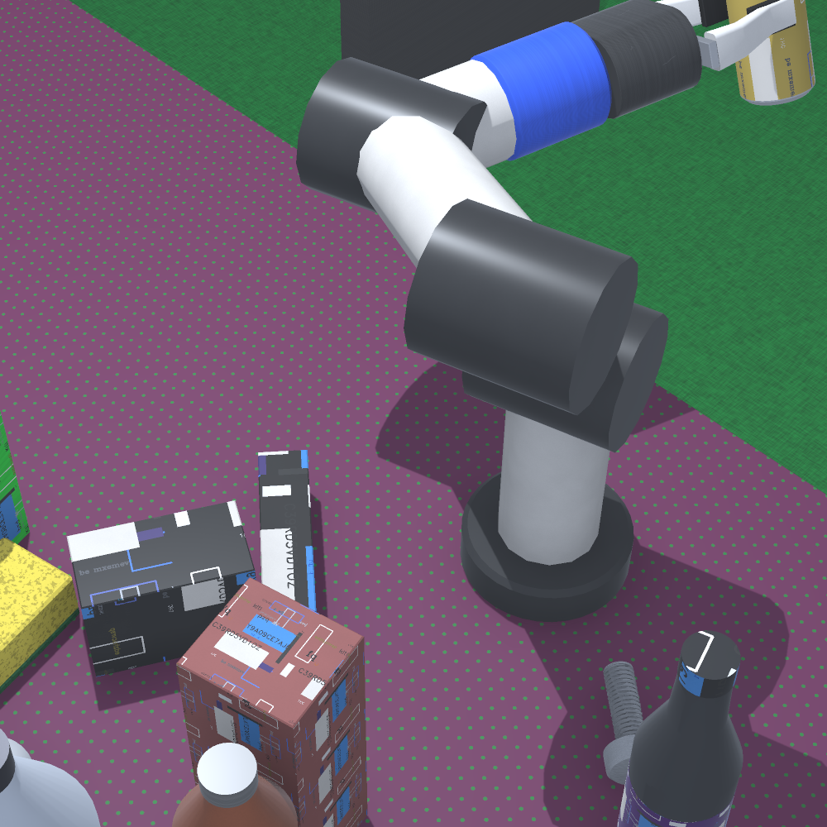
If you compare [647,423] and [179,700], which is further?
[647,423]

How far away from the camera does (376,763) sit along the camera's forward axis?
1108 millimetres

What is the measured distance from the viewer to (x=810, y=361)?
8.530ft

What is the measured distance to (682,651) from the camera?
0.889 metres

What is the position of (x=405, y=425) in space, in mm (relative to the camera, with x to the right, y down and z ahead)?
(-6, 9, 1301)

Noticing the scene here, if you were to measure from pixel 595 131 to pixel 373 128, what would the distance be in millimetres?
1918

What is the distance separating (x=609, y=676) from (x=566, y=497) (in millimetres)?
118

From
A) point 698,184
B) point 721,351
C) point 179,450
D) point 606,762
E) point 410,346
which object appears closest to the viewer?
point 410,346

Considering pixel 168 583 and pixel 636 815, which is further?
pixel 168 583

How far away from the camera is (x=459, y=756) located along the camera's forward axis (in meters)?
1.112

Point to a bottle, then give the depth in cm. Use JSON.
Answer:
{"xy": [688, 744], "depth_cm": 92.0}

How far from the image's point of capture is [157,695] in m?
1.141

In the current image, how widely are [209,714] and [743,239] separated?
198.8 cm

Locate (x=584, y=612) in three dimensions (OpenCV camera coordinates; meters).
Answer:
(0.115, 0.134, 1.178)

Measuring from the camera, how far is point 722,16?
4.063 ft

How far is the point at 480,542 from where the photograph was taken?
1183mm

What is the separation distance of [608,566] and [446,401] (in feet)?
0.696

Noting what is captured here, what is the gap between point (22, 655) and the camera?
1142mm
